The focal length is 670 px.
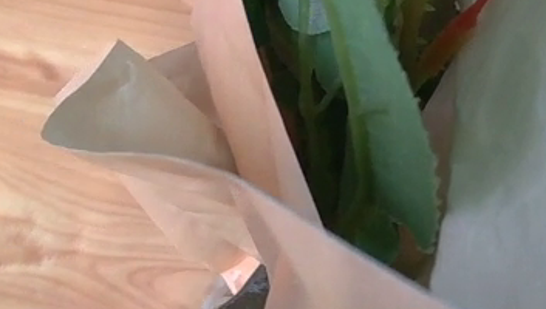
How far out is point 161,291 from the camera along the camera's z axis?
337 mm

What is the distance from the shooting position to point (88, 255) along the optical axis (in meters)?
0.348

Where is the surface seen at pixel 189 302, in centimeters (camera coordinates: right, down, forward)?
(-4.0, 7.3, 33.2)

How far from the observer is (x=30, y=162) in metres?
0.359

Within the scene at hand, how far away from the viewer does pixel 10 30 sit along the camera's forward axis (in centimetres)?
36.6

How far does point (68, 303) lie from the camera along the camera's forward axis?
35.0cm

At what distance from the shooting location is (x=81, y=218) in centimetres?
35.0

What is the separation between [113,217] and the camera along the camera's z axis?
34.5 centimetres

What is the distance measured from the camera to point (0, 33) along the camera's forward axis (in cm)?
36.8

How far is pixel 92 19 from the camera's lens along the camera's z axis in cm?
35.4
